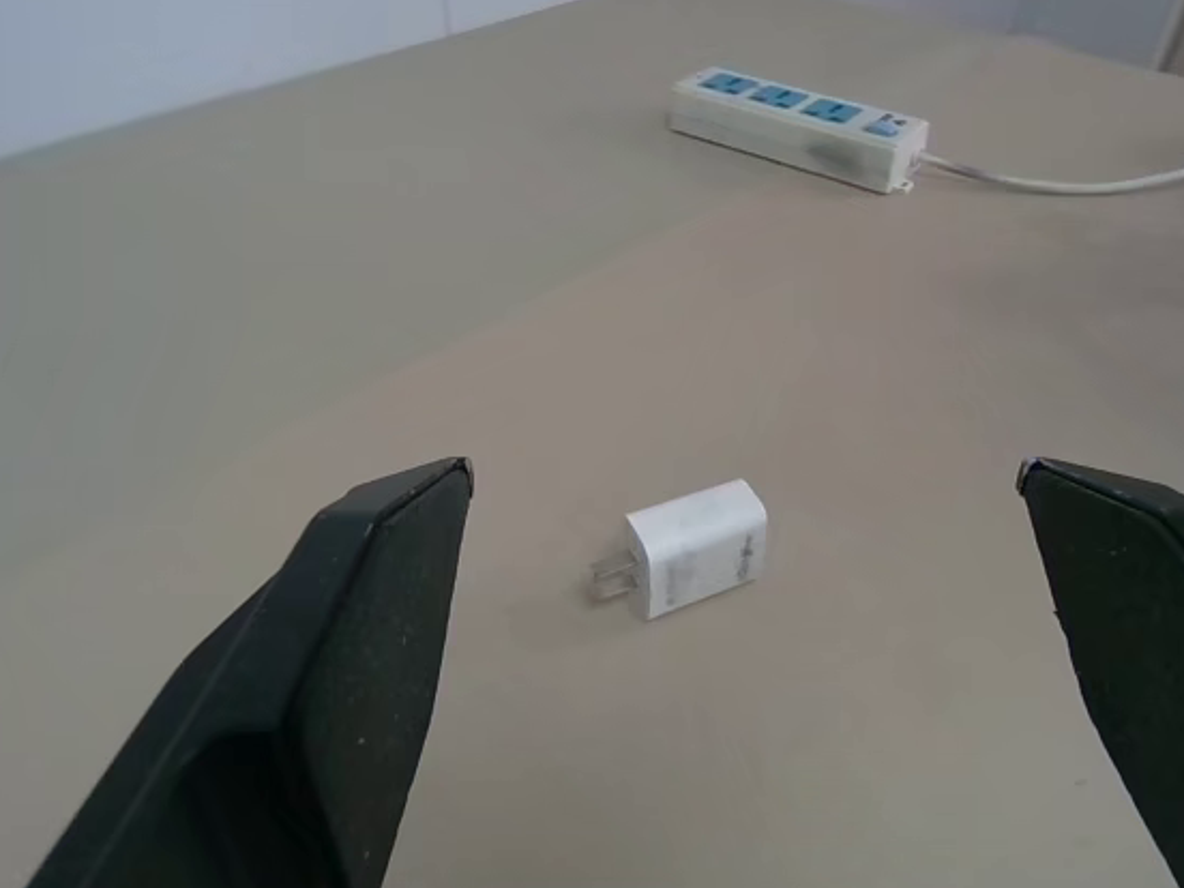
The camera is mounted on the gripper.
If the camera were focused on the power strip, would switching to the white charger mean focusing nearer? yes
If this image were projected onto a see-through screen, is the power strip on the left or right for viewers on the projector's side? right
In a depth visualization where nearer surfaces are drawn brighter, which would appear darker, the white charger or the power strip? the power strip
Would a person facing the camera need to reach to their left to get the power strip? yes
